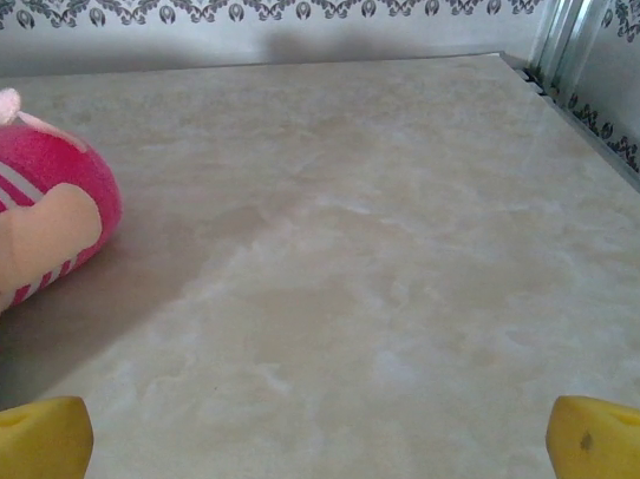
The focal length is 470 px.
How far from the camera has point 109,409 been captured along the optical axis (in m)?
0.183

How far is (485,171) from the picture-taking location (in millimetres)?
309

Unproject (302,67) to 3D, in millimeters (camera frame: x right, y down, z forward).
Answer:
(-16, -157, 426)

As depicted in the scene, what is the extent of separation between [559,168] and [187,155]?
253mm

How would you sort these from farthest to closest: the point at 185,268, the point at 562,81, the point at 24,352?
the point at 562,81
the point at 185,268
the point at 24,352

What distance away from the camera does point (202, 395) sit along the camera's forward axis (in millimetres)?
189

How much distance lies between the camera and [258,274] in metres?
0.239

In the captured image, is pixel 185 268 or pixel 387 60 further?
pixel 387 60

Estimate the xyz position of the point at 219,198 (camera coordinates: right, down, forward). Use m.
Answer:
(-0.062, -0.025, 0.284)

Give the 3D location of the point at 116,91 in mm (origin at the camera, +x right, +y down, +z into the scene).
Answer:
(-171, -125, 389)

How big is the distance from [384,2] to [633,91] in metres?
0.227

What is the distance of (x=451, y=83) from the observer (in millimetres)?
407

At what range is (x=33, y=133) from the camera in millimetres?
209

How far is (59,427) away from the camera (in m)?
0.082

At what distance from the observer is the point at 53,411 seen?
8.2 centimetres

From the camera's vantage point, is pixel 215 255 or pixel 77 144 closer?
pixel 77 144

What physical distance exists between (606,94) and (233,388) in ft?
1.388

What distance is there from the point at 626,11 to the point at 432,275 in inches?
12.99

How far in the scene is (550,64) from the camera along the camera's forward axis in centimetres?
45.6

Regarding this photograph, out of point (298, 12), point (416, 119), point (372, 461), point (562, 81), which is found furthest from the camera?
point (562, 81)

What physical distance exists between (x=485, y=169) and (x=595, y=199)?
0.226 feet

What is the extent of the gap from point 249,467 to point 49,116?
12.52 inches
